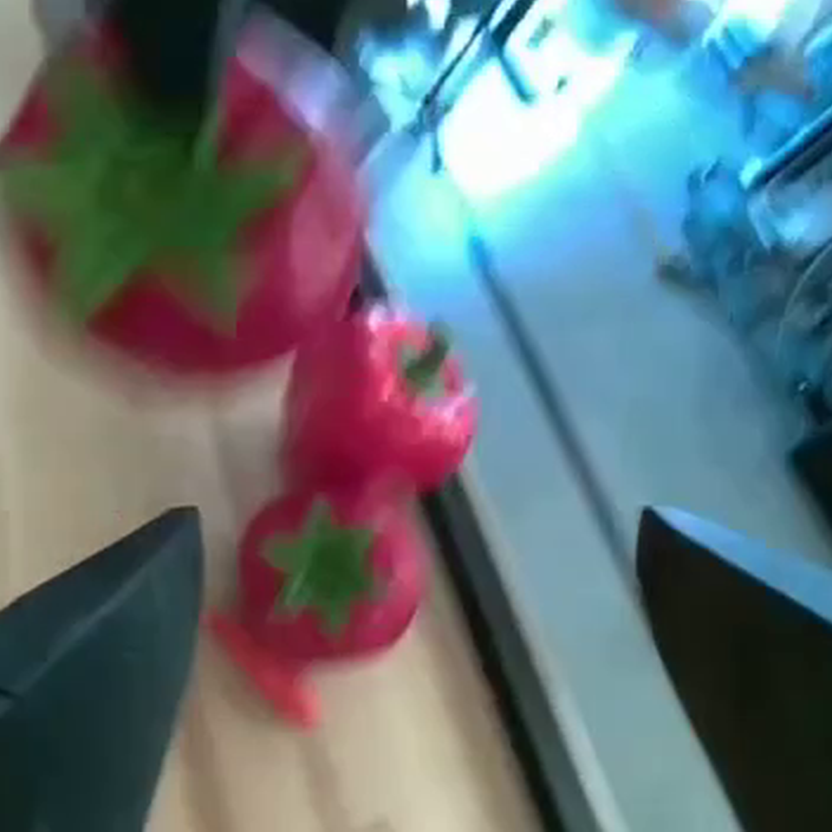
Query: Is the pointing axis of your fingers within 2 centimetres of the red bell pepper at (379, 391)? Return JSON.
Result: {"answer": false}
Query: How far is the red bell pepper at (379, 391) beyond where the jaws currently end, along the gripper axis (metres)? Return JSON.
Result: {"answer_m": 0.183}
